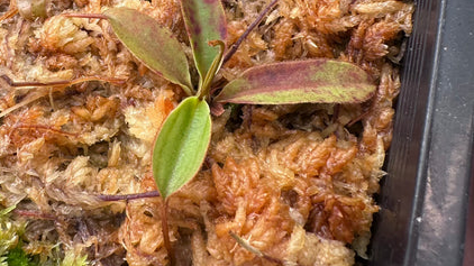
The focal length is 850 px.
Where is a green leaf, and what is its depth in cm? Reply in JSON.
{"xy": [300, 83], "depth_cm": 13.1}
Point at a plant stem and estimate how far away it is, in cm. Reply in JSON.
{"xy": [249, 29], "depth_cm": 13.9}
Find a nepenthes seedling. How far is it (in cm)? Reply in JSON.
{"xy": [212, 56], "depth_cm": 13.7}
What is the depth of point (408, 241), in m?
0.12
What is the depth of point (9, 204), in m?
0.14
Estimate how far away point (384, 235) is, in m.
0.13
